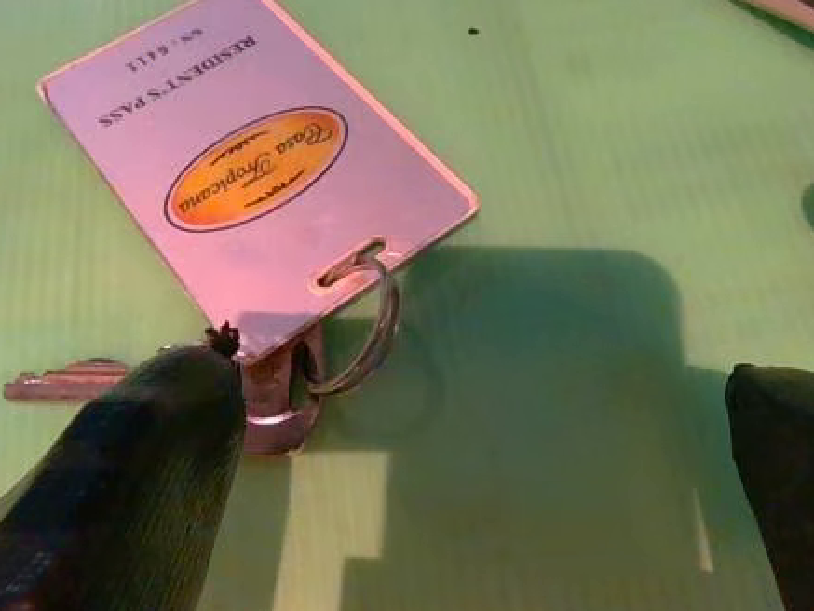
[request] need width of the tag located at [259, 168]
Use centimeters.
[reply] ~5.0cm
